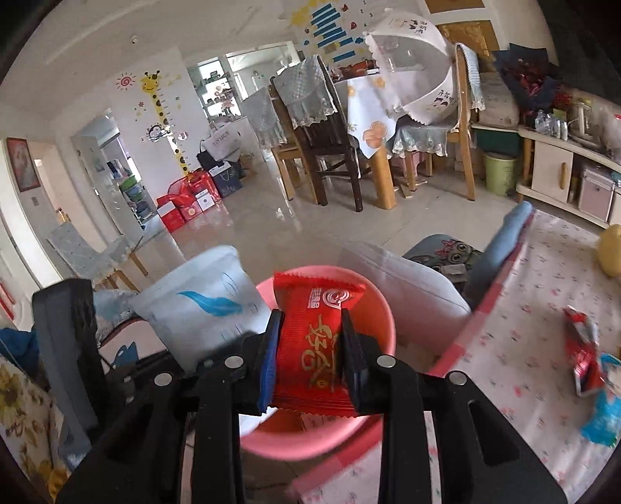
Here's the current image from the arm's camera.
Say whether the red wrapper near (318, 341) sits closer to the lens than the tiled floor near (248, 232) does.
Yes

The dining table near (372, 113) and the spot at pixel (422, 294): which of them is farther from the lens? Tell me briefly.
The dining table near (372, 113) is the farther one.

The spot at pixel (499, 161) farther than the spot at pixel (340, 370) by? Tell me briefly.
It's 87.9 centimetres farther away.

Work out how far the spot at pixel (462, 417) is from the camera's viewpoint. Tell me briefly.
4.4 centimetres from the camera.

